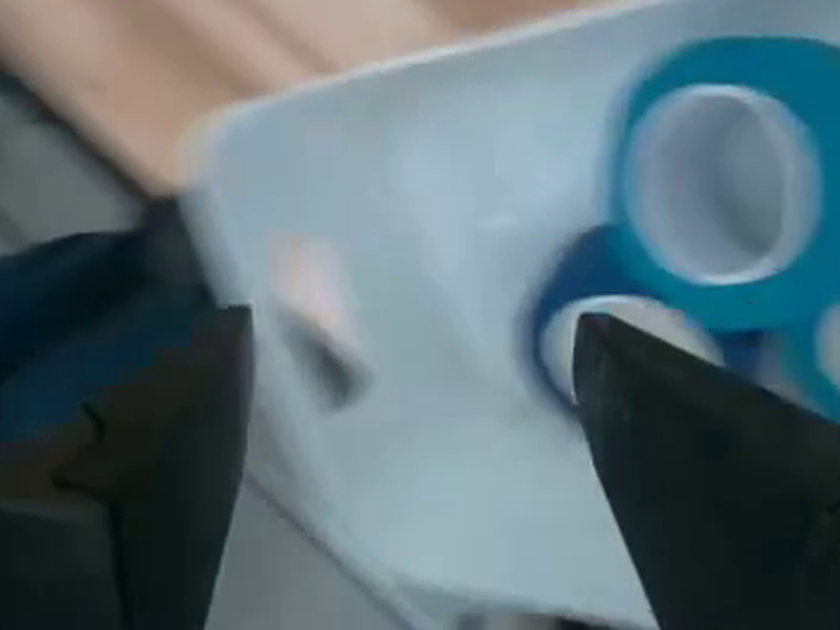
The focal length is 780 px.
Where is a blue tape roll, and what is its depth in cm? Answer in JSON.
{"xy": [788, 84], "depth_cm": 15.3}
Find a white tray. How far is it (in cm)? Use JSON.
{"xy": [424, 160], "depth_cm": 24.2}
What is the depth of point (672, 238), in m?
0.173
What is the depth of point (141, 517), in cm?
6.4
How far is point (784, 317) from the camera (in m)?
0.163
